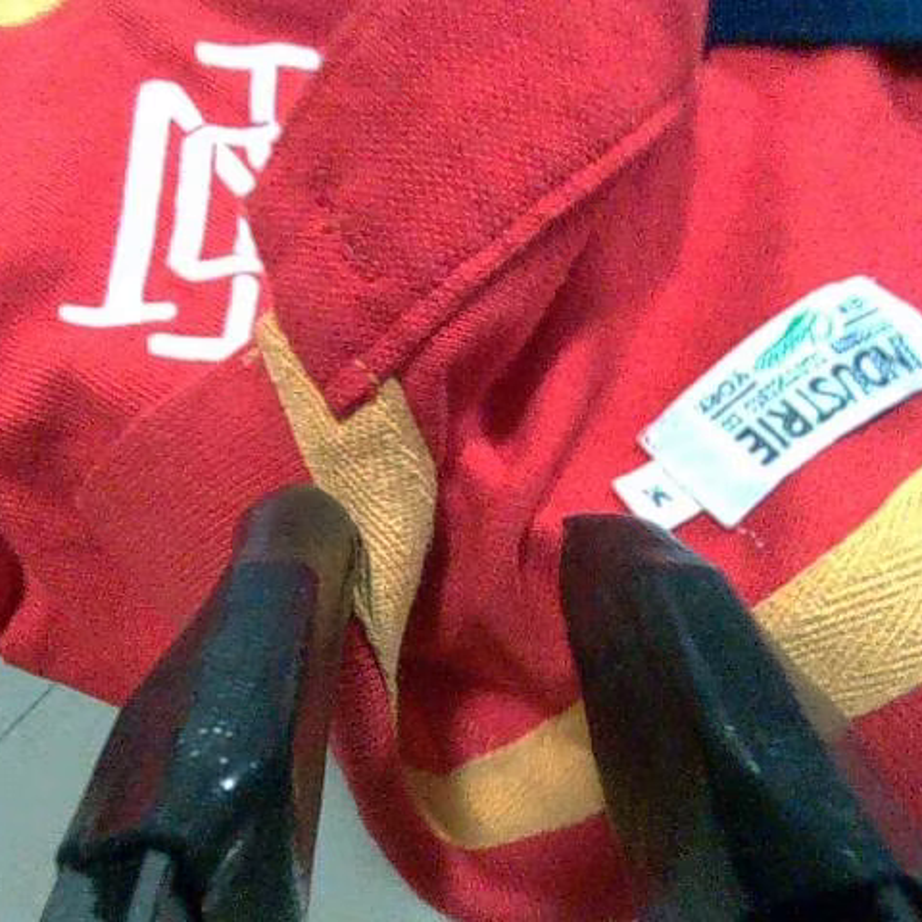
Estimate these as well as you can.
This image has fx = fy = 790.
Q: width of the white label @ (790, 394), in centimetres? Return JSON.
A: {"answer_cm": 1.9}
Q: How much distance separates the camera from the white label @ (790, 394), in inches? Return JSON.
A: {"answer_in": 4.2}
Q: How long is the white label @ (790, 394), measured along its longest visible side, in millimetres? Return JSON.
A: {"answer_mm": 40}
